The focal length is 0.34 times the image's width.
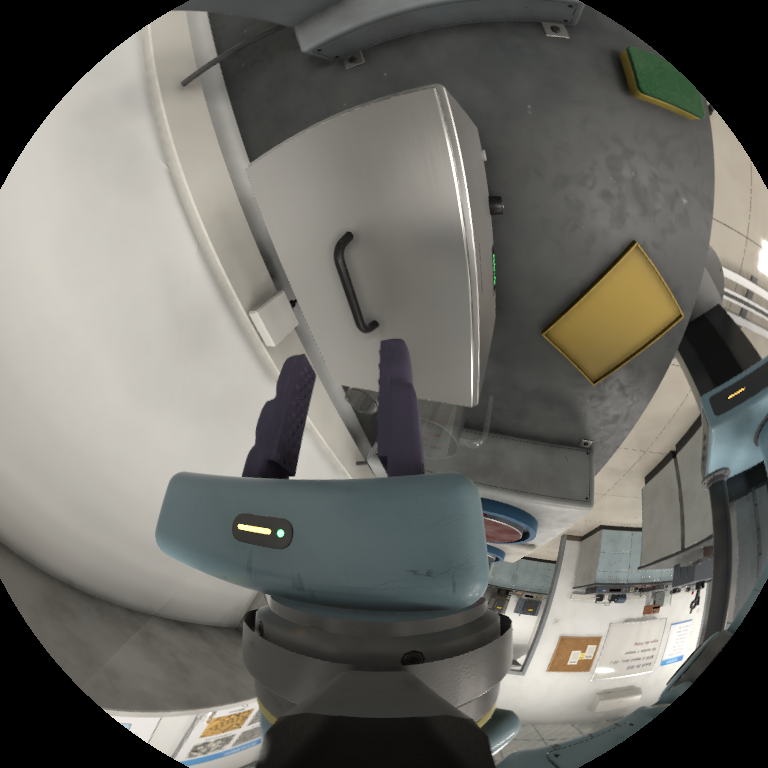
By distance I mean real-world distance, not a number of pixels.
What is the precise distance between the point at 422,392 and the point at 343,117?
0.247 metres

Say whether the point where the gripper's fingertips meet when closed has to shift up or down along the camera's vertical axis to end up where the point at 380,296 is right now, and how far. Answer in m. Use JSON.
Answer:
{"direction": "up", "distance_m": 0.056}

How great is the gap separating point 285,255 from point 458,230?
0.153m

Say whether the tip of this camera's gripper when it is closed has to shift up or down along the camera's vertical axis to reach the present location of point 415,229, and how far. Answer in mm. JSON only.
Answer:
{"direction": "up", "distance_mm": 86}

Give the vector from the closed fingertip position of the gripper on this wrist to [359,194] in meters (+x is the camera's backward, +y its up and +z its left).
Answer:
(-0.023, 0.113, 0.016)

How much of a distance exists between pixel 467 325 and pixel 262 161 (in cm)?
21.4

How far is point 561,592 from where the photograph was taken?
6.777 feet

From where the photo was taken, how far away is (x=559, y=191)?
0.191 m

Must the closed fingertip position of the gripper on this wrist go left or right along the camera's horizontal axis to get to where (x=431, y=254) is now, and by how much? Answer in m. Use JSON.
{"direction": "right", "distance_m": 0.032}

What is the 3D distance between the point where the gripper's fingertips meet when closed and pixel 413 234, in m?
0.092

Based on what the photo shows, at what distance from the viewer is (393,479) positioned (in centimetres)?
5.8

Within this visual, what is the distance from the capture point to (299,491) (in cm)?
5.8

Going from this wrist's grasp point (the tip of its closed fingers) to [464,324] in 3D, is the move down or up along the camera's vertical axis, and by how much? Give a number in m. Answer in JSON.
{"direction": "up", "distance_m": 0.031}

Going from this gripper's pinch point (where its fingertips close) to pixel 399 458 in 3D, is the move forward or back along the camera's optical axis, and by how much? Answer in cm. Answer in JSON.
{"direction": "back", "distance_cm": 4.5}

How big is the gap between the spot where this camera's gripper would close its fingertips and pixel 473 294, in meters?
0.096

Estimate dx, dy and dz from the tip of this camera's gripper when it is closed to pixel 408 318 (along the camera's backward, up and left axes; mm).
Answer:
(-85, 39, -20)

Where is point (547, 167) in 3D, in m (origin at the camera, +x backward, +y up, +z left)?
(-0.178, 0.245, -0.185)

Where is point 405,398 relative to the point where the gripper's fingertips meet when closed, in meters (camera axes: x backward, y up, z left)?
(0.031, -0.019, -0.008)

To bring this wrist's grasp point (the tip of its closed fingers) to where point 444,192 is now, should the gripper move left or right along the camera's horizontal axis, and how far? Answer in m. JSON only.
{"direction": "right", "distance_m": 0.037}

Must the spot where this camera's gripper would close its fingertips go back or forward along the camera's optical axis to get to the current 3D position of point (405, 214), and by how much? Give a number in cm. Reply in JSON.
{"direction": "forward", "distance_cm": 2.3}
